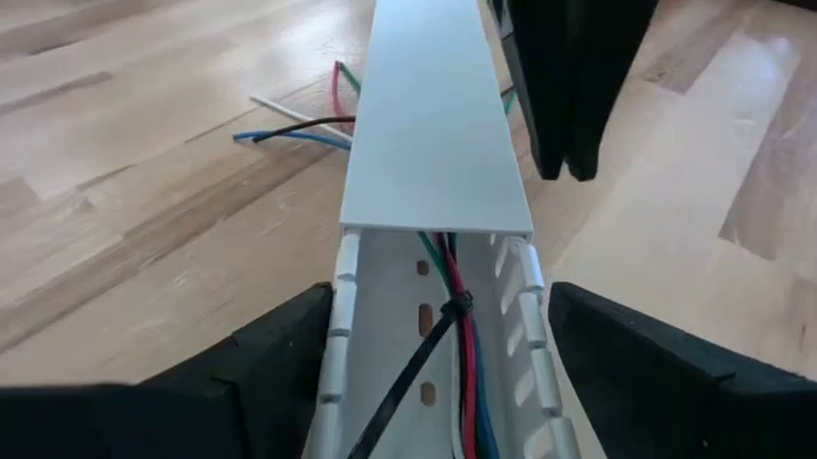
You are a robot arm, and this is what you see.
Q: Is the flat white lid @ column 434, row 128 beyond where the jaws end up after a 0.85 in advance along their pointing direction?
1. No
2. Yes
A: 2.
